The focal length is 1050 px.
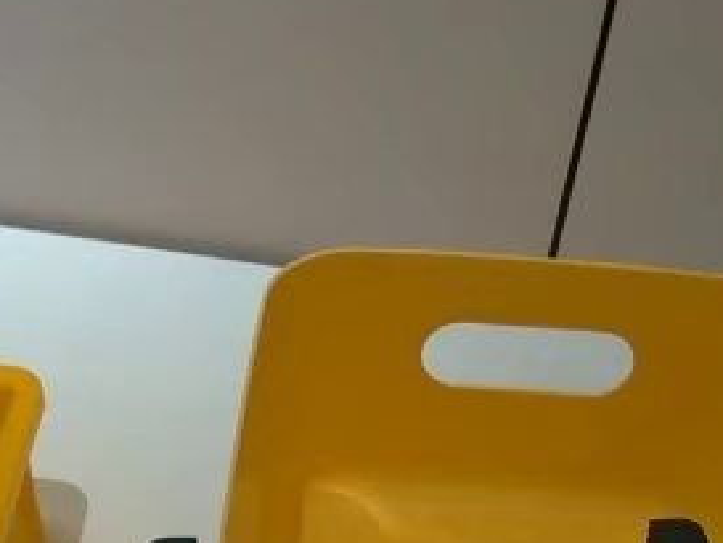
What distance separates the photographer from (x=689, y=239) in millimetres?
530

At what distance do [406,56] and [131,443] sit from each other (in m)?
0.21

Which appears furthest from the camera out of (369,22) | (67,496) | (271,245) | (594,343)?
(271,245)

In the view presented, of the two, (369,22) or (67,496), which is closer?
(67,496)

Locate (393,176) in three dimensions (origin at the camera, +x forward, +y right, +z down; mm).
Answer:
(528, 16, -46)

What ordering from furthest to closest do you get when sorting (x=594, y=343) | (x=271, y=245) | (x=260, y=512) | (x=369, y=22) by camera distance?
(x=271, y=245), (x=594, y=343), (x=369, y=22), (x=260, y=512)

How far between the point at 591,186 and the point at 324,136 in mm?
133

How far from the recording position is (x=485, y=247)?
1.798 ft

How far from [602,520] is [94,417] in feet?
0.74

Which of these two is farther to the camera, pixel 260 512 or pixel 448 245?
pixel 448 245

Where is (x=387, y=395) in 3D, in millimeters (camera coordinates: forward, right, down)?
(408, 10, 49)

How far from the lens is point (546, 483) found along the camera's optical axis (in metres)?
0.43

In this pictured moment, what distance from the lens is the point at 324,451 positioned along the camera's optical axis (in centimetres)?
42.2

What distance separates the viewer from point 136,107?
0.52m

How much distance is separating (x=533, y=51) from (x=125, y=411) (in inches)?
9.62

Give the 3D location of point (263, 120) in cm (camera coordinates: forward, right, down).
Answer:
(51.9, -4.7, -7.2)

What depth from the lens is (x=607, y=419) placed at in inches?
16.39

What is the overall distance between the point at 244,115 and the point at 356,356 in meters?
0.17

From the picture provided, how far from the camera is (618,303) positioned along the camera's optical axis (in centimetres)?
38.6

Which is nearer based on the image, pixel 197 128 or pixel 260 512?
pixel 260 512

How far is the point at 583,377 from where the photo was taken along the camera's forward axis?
503 millimetres

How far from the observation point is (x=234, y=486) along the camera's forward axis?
296 mm

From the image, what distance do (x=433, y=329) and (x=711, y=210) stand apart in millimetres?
201
